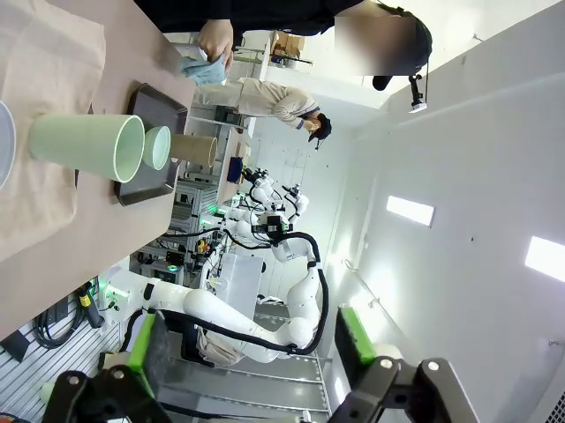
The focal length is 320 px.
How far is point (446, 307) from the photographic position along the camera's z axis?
194.0 centimetres

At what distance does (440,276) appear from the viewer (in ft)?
6.872

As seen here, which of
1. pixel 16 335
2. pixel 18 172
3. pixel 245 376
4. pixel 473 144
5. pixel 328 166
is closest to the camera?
pixel 18 172

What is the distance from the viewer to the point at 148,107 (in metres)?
0.736

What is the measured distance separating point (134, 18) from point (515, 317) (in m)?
1.931

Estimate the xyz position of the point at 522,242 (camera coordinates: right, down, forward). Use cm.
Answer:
(128.7, 13.0, 132.4)

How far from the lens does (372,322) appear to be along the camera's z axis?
10.090 ft

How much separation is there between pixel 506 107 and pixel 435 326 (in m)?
1.558

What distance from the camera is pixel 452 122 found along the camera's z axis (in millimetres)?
2174

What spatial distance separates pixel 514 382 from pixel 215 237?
253.5 cm

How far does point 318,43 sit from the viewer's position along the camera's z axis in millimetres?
3798

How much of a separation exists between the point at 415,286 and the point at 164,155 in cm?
229.1

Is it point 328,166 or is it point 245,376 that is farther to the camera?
point 328,166

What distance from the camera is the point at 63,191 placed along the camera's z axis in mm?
443

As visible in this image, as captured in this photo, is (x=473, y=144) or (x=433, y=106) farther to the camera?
(x=433, y=106)

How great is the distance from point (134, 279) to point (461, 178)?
2.115 metres

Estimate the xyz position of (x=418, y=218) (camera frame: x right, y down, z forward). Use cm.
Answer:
(122.5, 0.1, 256.0)

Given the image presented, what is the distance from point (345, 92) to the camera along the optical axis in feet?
11.966

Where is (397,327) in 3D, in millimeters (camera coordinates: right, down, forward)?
(1064, 955, 2550)

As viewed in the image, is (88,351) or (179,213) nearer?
(88,351)

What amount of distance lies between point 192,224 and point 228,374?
217.9cm

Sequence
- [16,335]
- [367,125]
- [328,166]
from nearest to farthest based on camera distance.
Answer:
[16,335] → [367,125] → [328,166]

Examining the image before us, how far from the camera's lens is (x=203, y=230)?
2.475 metres
